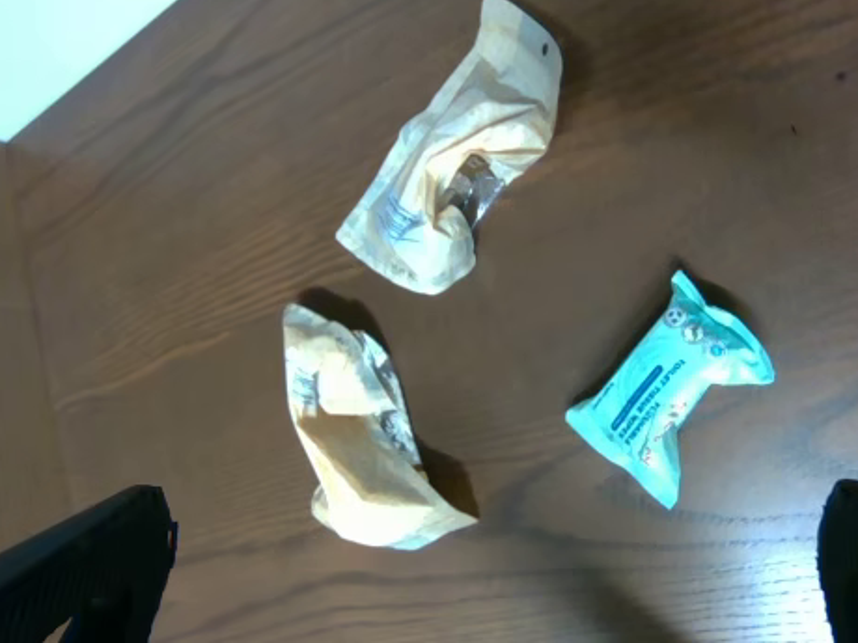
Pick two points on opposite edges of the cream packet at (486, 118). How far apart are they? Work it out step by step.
Real size ≈ 20.4 cm
Edge pixels: (388, 276), (543, 28)
Size in pixels = √((543 − 388)² + (276 − 28)²) = 292 px
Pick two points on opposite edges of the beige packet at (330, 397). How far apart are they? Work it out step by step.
Real size ≈ 20.8 cm
Edge pixels: (285, 312), (411, 549)
Size in pixels = √((411 − 285)² + (549 − 312)²) = 268 px
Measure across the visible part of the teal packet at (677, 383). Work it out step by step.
Real size ≈ 11.0 cm
Edge pixels: (616, 463), (731, 316)
Size in pixels = √((731 − 616)² + (463 − 316)²) = 187 px
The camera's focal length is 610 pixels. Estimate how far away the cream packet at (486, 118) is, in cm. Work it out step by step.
Depth = focal length × real size ÷ size in pixels = 610 × 20.4 ÷ 292 = 42.6 cm
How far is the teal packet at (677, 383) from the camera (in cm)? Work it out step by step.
Depth = focal length × real size ÷ size in pixels = 610 × 11.0 ÷ 187 = 35.9 cm
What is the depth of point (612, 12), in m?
0.419
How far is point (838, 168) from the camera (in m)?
0.357
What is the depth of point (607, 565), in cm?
40.9
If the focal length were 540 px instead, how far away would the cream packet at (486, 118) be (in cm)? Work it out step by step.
Depth = focal length × real size ÷ size in pixels = 540 × 20.4 ÷ 292 = 37.7 cm
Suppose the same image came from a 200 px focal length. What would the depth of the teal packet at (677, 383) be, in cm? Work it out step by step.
Depth = focal length × real size ÷ size in pixels = 200 × 11.0 ÷ 187 = 11.8 cm
